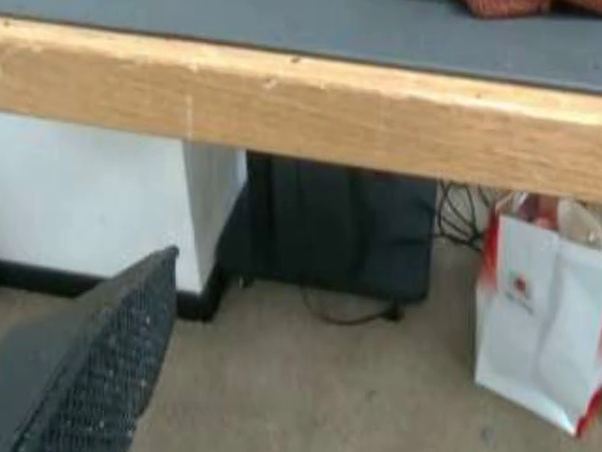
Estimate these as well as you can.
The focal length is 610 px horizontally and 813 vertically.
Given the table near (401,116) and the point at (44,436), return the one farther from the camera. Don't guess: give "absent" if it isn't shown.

table near (401,116)

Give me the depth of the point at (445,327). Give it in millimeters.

1144

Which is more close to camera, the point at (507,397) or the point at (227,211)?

point at (507,397)

